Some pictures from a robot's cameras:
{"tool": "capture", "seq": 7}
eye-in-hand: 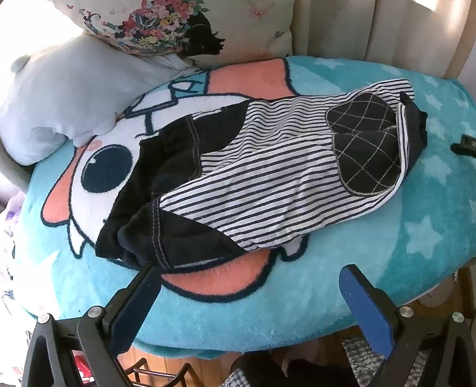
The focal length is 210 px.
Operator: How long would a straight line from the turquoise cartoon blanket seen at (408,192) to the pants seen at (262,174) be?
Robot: 0.187 m or so.
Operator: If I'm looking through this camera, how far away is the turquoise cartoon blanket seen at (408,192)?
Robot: About 0.201 m from the camera.
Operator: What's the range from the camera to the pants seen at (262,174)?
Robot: Somewhere near 0.185 m.
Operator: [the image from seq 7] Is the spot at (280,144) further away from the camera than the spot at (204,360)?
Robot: no
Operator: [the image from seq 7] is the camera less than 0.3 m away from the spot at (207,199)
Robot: yes
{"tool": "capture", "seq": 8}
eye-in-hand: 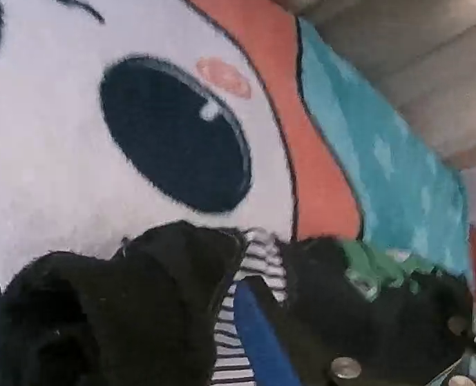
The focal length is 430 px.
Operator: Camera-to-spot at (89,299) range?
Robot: That's 0.121 m.
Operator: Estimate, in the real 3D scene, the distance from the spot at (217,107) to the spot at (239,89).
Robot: Estimated: 0.033 m.
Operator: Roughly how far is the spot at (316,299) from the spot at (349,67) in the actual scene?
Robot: My estimate is 0.340 m.
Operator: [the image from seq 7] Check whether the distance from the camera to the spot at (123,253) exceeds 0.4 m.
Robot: no
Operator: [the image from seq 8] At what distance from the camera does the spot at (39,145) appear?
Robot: Close to 0.173 m.
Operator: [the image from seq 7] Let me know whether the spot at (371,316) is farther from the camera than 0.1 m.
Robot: no
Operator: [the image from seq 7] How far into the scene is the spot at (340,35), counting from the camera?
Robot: About 0.306 m.
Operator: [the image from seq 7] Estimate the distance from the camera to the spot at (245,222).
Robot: Its depth is about 0.183 m.
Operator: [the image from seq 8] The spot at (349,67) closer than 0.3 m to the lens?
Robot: no
